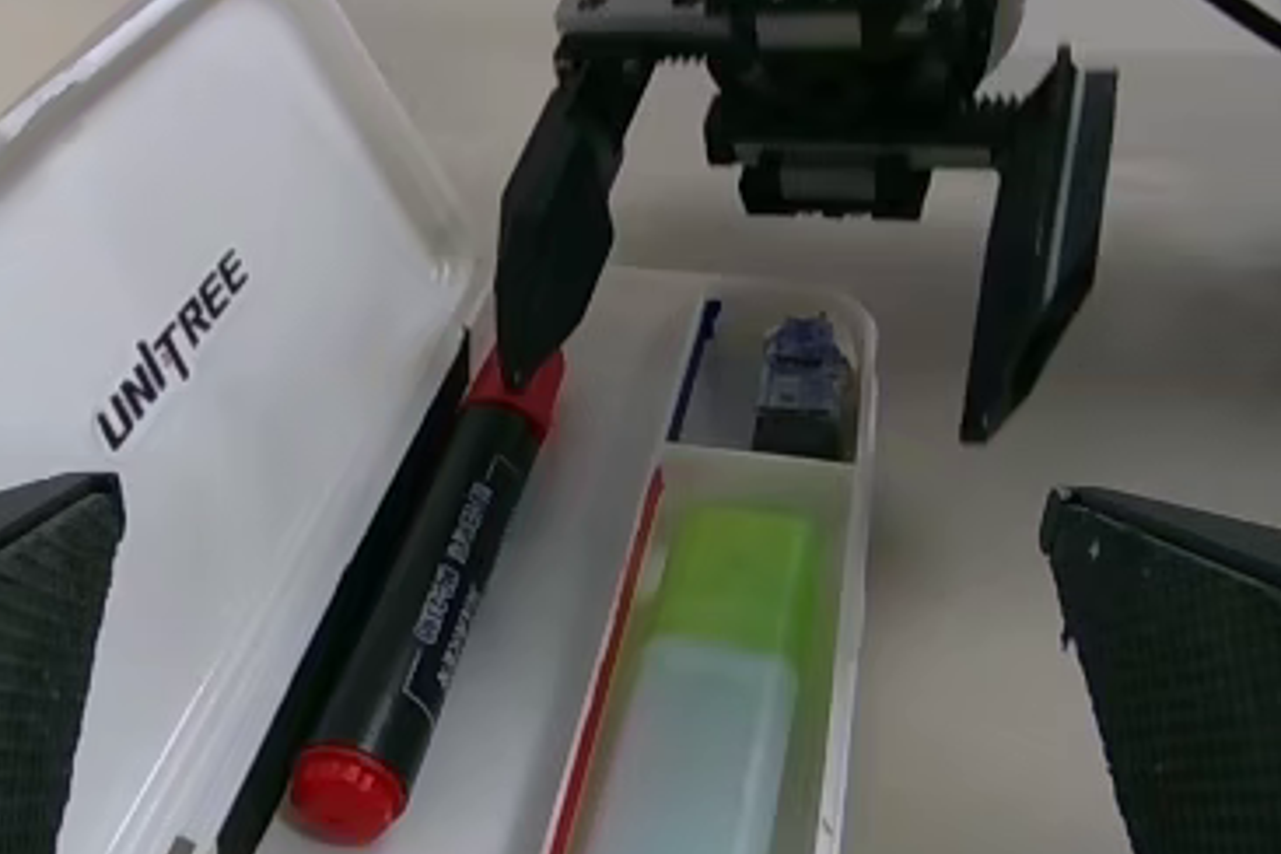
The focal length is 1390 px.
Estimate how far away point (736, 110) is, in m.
0.263
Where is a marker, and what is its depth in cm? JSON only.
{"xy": [362, 757], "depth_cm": 20.4}
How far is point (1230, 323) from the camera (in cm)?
30.3
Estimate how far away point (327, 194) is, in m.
0.277
